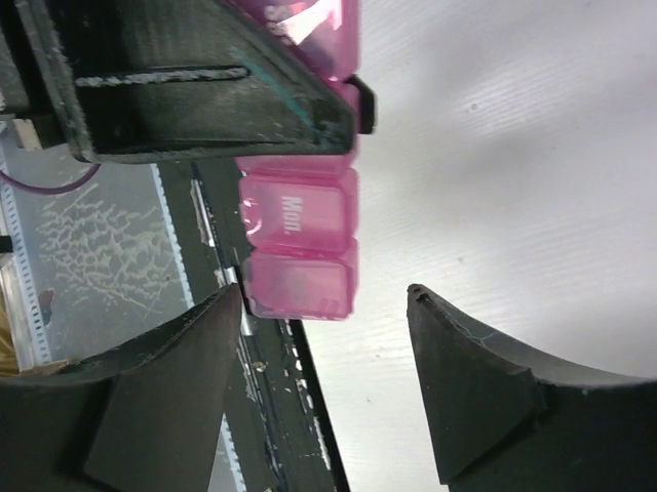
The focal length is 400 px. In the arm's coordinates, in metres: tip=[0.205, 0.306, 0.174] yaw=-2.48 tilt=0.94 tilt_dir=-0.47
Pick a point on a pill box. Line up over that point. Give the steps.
Pill box: at (298, 246)
Where the gripper would land: (323, 292)
Offset right in the picture ~ -0.005 m
Offset up in the picture ~ 0.018 m
Picture right, in the arm's axes = (cos(yaw), sin(yaw)) = (cos(-2.48), sin(-2.48)) = (-0.789, -0.614)
Picture up, in the arm's axes = (-sin(yaw), cos(yaw)) = (0.614, -0.789)
Move = offset right * picture right + offset up * picture up = -0.005 * (-0.789, -0.614) + 0.018 * (0.614, -0.789) = (0.015, -0.011) m
Target = tip + move = (0.205, 0.306) + (0.015, -0.011) = (0.220, 0.295) m
Length of the move = sqrt(0.015**2 + (-0.011)**2) = 0.019 m
Already lined up (within 0.02 m)? 0.019 < 0.02, so yes
